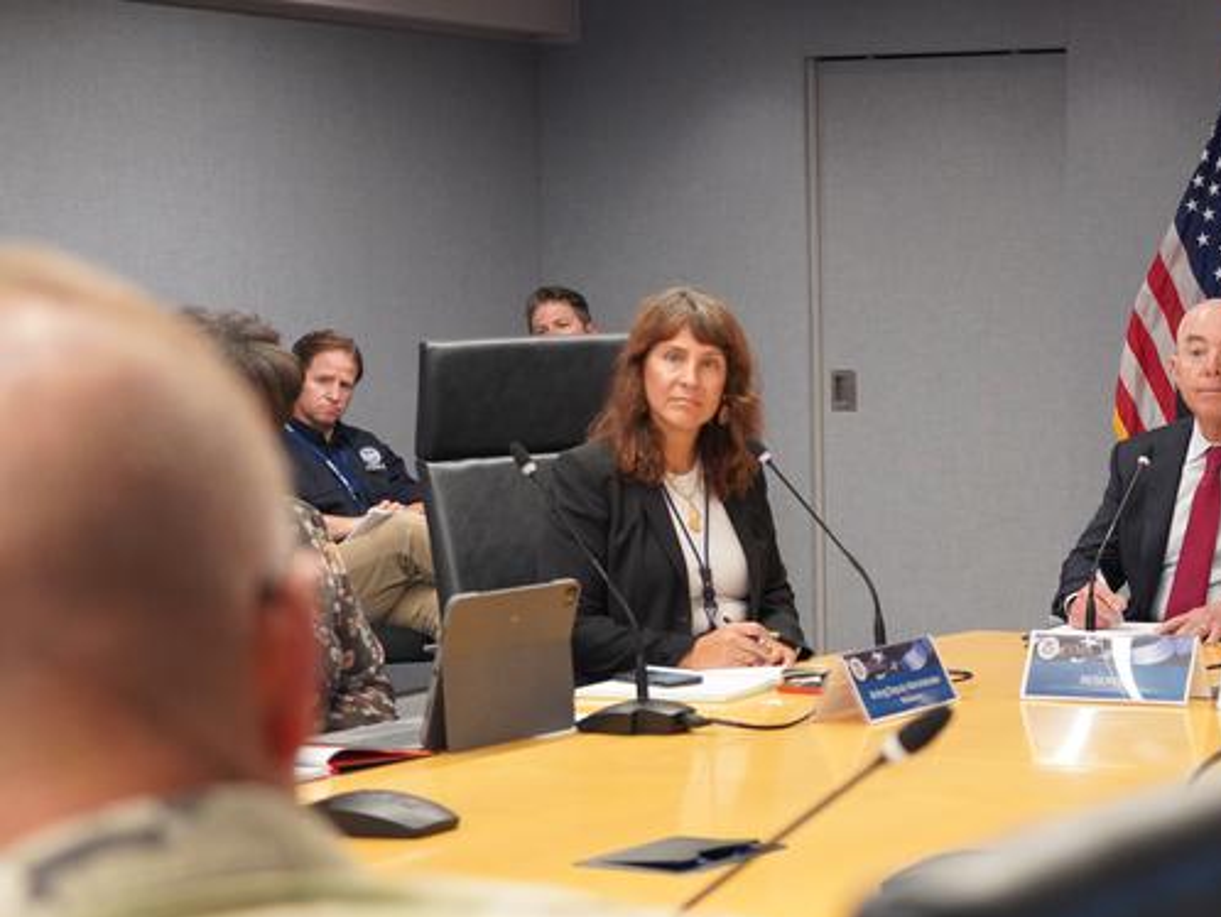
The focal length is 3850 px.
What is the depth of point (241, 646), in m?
2.476
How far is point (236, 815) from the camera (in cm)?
244.9
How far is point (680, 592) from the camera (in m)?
5.807
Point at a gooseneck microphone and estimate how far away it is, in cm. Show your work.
Pixel: (643, 702)
Opposite edges: (518, 442), (655, 734)
Size in the image = sqrt((655 - 518)**2 + (734 - 442)**2) = 323 px
Physical size ~ 41.3 cm
Depth = focal length * physical size / size in the image = 3850 * 41.3 / 323 = 492.3 cm
